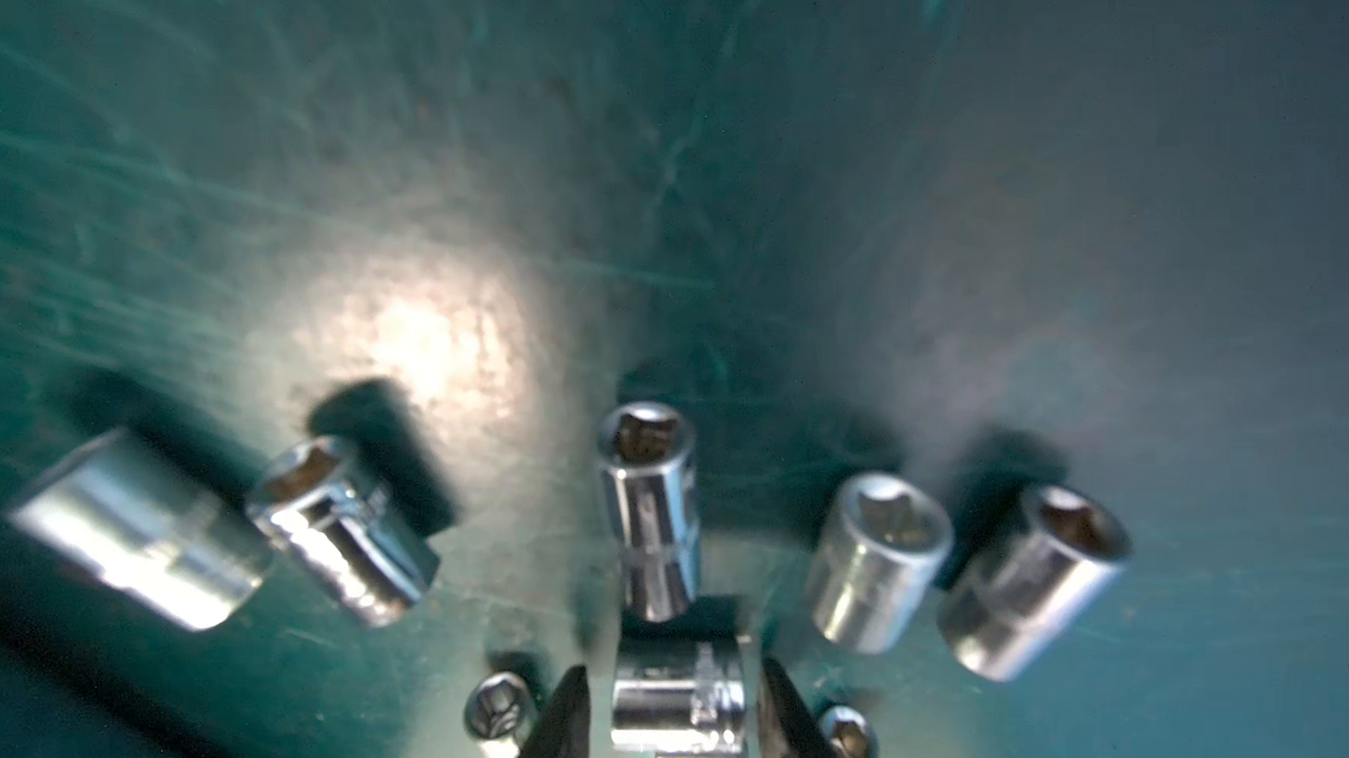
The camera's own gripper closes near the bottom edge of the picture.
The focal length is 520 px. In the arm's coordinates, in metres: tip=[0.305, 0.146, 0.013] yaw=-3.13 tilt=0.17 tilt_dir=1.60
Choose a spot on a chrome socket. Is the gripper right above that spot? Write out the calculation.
Chrome socket: at (677, 698)
Where the gripper would land: (663, 718)
Offset right in the image ≈ 0.002 m
Offset up in the image ≈ 0.016 m
Image right, in the arm's axes = (cos(yaw), sin(yaw)) = (cos(-3.13), sin(-3.13)) = (-1.000, -0.012)
Image up, in the arm's axes = (-sin(yaw), cos(yaw)) = (0.012, -1.000)
Move = offset right · image right + offset up · image up = 0.002 · (-1.000, -0.012) + 0.016 · (0.012, -1.000) = (-0.002, -0.016) m
Target = tip + move = (0.305, 0.146) + (-0.002, -0.016) = (0.303, 0.130) m
Length of the move = √((-0.002)² + (-0.016)²) = 0.016 m
Lined up (within 0.02 m)? 0.016 < 0.02, so yes
